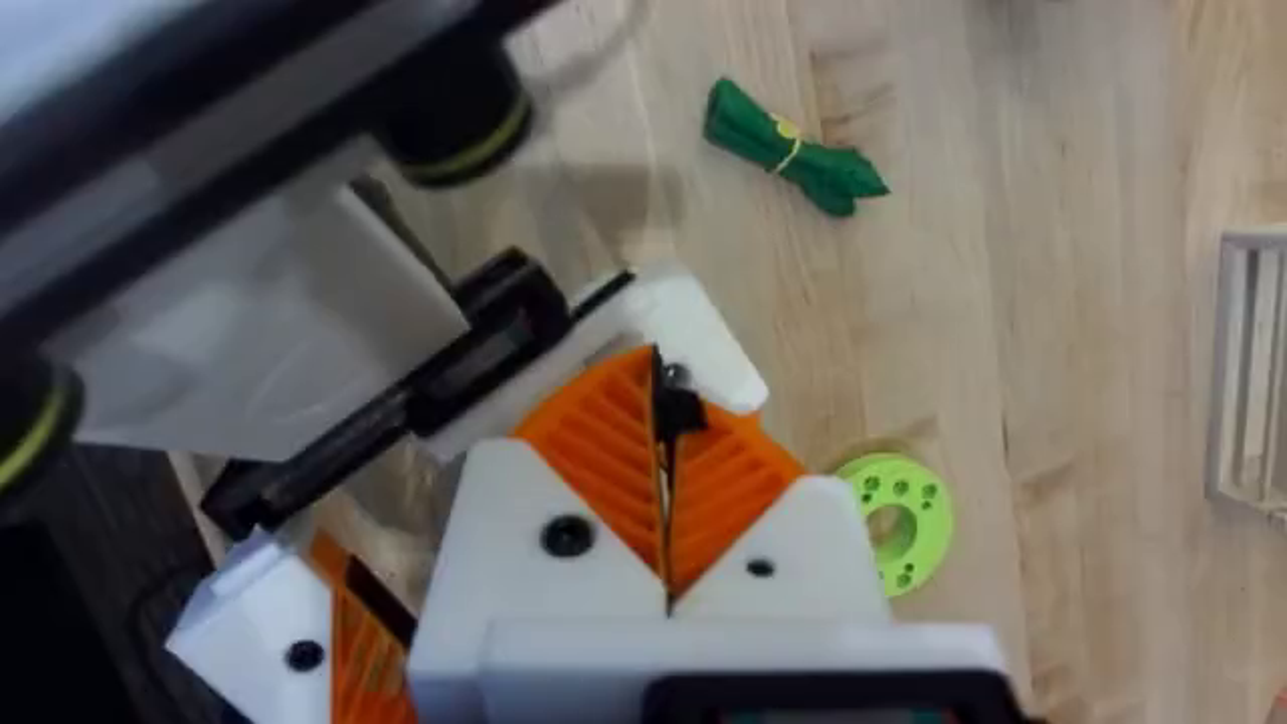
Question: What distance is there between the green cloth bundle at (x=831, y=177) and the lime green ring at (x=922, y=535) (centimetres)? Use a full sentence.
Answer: The vector from the green cloth bundle at (x=831, y=177) to the lime green ring at (x=922, y=535) has a length of 21.7 cm.

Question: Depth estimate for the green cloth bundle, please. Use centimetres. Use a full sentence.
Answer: Measured from the camera, the green cloth bundle is 37.3 cm away.

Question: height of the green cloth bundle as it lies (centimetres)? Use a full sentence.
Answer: As it sits, the green cloth bundle is 2.8 cm tall.

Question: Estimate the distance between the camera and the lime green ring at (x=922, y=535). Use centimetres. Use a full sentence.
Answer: In camera coordinates, the lime green ring at (x=922, y=535) has a depth of 43.4 cm.

